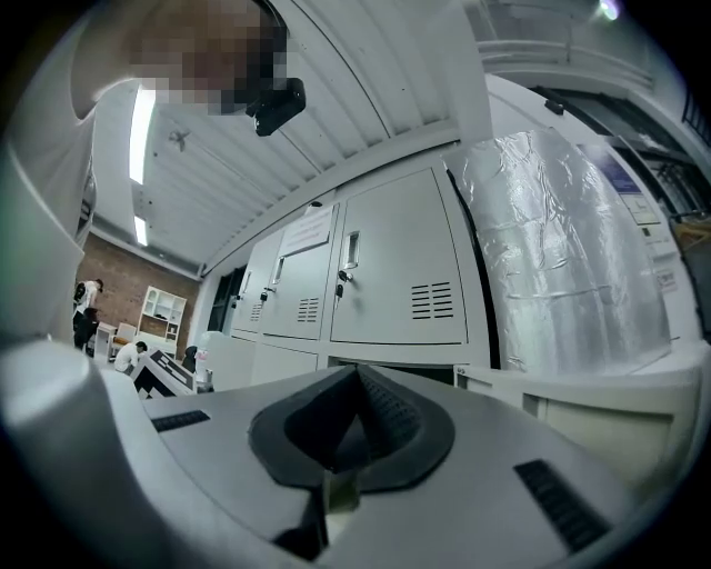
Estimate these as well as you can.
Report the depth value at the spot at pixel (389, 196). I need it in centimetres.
39.9 cm
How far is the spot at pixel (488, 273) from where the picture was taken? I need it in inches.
11.1 in
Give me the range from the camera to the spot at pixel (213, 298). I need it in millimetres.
3214 mm
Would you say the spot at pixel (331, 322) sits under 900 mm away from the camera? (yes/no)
yes
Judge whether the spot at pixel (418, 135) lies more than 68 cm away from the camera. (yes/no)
yes
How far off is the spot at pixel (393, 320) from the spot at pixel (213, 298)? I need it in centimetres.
450.2 cm
